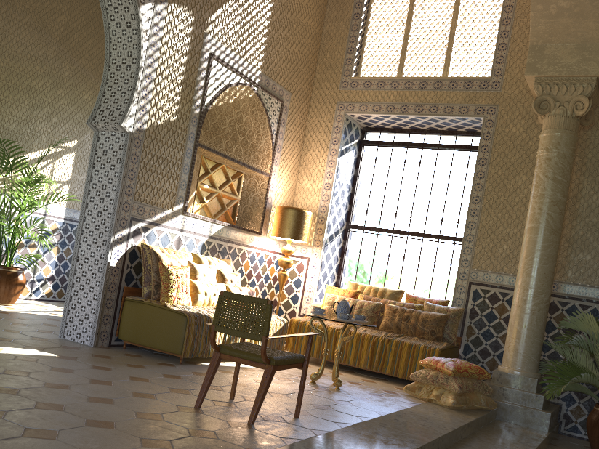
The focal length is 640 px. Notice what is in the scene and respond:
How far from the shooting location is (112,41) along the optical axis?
31.4 feet

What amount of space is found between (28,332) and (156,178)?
9.77 ft

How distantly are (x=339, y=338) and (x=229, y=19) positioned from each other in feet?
18.6

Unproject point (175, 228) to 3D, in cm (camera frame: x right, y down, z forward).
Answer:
(-200, 7, 1038)

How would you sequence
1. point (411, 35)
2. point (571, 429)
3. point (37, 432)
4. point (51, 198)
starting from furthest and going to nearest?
point (51, 198) → point (411, 35) → point (571, 429) → point (37, 432)

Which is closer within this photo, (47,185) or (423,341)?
(423,341)

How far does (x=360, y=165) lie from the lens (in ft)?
46.5

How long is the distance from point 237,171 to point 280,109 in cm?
159

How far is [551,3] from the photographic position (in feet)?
33.8

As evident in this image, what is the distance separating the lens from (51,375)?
21.9ft

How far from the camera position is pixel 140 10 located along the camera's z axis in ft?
30.3

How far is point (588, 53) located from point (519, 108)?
1678mm

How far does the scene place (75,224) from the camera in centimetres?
1506

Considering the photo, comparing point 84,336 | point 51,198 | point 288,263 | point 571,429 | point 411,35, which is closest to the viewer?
point 84,336

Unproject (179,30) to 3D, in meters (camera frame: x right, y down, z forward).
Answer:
(-1.82, -2.93, 10.03)

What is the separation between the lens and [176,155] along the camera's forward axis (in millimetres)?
10224

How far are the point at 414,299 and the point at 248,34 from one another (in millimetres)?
5632

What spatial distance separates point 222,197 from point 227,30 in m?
2.86

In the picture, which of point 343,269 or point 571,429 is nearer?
point 571,429

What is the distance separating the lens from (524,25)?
12002 millimetres

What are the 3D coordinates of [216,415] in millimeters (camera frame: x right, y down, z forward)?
(-810, 1861, 6130)

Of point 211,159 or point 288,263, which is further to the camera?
point 288,263

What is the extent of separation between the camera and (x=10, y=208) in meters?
12.4
